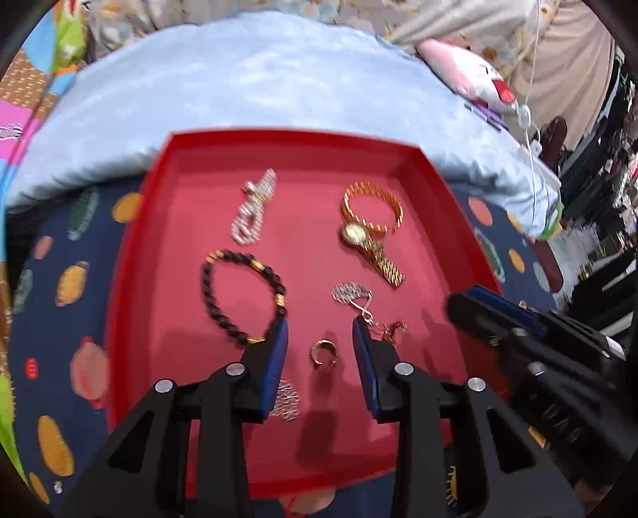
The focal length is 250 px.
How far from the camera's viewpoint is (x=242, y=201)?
0.641 feet

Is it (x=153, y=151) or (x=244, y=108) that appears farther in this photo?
(x=244, y=108)

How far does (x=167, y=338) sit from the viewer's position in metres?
0.128

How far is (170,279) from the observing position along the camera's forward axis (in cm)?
14.9

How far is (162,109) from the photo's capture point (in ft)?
0.644

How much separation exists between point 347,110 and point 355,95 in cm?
7.4

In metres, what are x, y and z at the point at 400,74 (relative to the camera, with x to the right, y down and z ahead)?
(0.216, -0.494, 0.492)

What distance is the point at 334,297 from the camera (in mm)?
170

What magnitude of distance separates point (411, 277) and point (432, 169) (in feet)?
0.349

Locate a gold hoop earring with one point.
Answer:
(324,354)

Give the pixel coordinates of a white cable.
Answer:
(528, 120)

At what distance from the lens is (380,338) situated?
0.161m

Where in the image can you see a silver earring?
(351,295)

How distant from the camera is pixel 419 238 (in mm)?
217

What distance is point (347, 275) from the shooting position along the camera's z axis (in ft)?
0.595

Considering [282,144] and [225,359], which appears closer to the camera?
[225,359]

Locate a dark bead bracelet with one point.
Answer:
(243, 299)

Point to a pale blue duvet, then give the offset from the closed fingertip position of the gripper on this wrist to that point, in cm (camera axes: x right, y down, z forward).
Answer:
(279, 80), offset (-5.5, -28.7, 14.6)

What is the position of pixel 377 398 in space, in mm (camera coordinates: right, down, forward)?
(19, 44, 68)

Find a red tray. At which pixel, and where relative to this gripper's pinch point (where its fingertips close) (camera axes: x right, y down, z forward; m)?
(132,255), offset (-0.107, -0.037, -0.019)

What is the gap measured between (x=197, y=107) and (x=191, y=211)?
132 millimetres

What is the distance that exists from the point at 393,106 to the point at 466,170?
0.145m

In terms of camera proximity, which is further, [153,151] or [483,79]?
[483,79]
